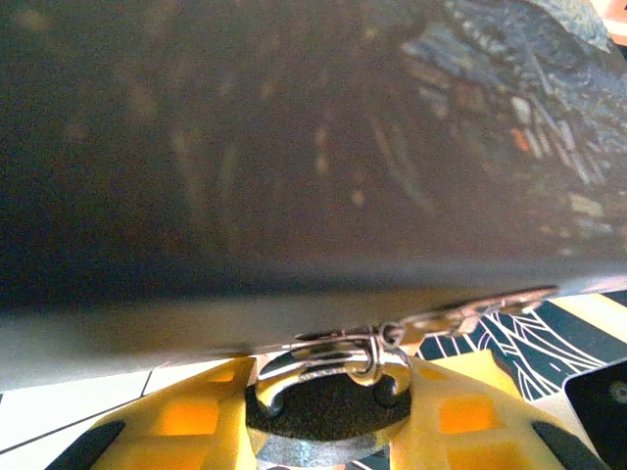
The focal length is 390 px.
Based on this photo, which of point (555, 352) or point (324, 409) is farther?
point (555, 352)

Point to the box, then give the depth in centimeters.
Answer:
(294,147), 4.8 centimeters

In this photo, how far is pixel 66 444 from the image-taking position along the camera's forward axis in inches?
10.12

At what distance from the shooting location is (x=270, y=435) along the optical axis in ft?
0.228

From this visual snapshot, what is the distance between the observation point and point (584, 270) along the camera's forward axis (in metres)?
0.068

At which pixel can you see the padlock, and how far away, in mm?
(338, 356), 69 mm

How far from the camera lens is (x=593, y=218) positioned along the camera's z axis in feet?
0.230

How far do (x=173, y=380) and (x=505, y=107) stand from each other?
0.324 m

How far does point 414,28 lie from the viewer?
0.066 meters

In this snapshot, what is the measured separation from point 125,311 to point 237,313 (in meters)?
0.014

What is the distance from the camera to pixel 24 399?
214 mm

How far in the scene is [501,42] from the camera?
7.9 centimetres

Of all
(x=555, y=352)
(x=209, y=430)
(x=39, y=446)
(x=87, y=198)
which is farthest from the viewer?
(x=555, y=352)

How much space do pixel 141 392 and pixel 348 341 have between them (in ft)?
0.922

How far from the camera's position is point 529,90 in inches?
3.02

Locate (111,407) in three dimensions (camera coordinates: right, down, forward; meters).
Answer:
(-0.144, 0.122, 0.275)

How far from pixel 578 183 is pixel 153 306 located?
0.249 feet

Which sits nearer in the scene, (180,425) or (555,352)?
(180,425)

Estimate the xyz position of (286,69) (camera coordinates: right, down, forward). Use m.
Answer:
(-0.003, -0.022, 0.051)
